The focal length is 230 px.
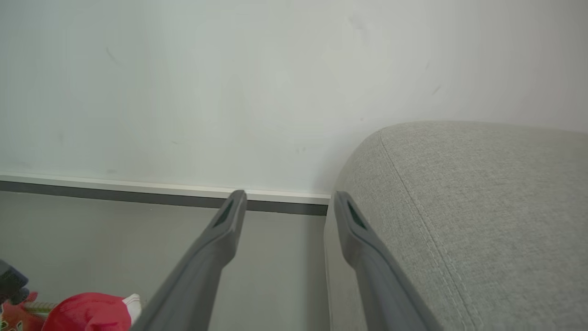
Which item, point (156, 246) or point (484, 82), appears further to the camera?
point (156, 246)

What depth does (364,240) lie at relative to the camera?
0.078 m

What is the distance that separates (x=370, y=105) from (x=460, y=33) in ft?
0.561

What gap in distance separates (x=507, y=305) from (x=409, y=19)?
0.391 m

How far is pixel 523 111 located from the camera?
0.410 meters

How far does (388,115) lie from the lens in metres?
0.432

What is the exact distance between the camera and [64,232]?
491 millimetres

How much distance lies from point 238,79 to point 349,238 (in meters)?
0.399

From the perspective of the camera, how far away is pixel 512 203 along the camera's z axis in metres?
0.160

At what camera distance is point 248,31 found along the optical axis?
354 millimetres

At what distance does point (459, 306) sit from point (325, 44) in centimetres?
38.2

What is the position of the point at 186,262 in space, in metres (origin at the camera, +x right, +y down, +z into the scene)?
(-0.033, 0.025, 0.070)

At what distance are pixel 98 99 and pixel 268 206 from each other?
0.426 metres

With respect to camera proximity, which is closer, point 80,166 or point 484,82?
point 484,82

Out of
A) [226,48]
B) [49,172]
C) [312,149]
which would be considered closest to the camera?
[226,48]

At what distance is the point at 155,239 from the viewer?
505 millimetres

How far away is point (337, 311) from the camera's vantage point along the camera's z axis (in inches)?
9.95

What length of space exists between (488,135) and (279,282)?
0.414 metres

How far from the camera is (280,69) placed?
15.28 inches

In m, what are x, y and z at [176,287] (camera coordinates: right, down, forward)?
(-0.033, 0.029, 0.062)

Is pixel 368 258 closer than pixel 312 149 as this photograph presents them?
Yes

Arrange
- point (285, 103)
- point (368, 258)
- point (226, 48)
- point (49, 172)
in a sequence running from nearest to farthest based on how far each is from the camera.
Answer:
point (368, 258)
point (226, 48)
point (285, 103)
point (49, 172)

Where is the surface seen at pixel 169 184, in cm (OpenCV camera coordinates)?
(-31.1, 0.5, 56.2)
